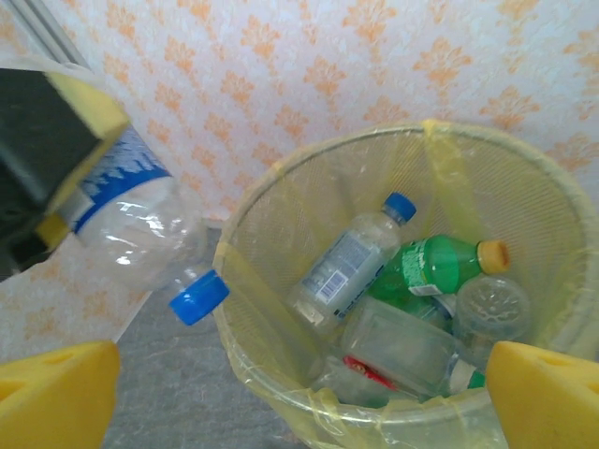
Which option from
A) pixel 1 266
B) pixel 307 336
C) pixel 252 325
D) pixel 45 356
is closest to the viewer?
pixel 45 356

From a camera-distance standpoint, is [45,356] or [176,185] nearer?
[45,356]

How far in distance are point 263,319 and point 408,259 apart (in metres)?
0.162

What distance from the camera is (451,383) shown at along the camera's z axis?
0.329 metres

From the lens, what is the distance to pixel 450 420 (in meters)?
0.174

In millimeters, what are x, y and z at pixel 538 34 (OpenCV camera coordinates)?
(226, -180, 348)

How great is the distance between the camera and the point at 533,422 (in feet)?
0.250

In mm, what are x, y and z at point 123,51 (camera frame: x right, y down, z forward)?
(-281, -264, 565)

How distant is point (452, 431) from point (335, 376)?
6.11 inches

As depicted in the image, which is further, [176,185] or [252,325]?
[252,325]

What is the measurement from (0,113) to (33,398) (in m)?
0.120

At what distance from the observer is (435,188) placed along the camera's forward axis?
14.00 inches

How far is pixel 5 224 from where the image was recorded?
0.132 meters

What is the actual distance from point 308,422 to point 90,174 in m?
0.170

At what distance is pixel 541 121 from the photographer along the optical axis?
40.7 centimetres

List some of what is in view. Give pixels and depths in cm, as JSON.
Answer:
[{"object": "blue cap", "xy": [400, 208], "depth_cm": 37.5}]

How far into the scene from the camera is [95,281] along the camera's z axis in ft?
2.249

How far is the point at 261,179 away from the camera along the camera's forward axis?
1.132ft
